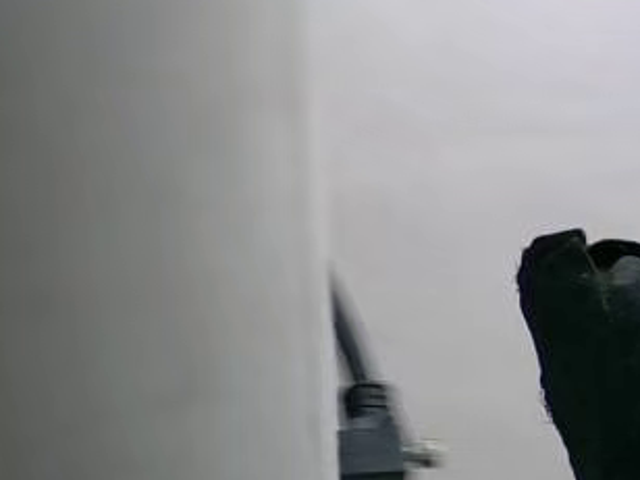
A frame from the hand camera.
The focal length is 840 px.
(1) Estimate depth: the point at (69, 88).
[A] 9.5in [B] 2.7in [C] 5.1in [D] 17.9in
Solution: [B] 2.7in
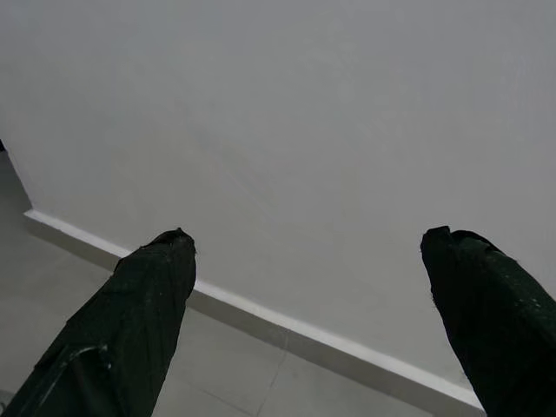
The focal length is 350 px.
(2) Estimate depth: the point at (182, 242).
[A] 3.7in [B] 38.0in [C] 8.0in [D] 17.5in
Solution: [A] 3.7in
